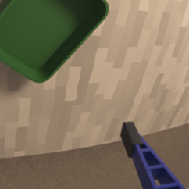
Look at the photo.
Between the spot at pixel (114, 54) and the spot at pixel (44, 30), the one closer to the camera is the spot at pixel (44, 30).
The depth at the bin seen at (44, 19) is 0.429 m.
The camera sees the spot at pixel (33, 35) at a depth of 0.440 m.
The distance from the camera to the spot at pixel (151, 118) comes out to 0.815 m.
